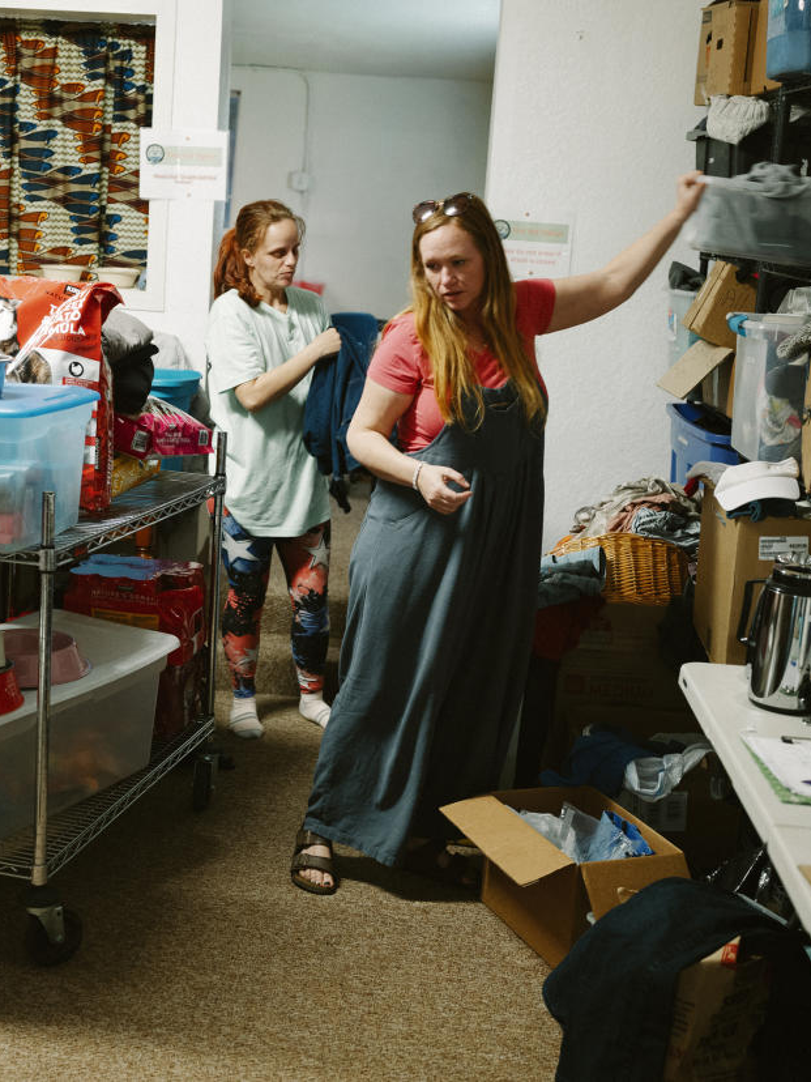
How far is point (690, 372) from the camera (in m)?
3.490
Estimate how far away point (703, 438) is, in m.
3.445
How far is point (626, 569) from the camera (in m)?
3.162
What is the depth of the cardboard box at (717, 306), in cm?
341.0
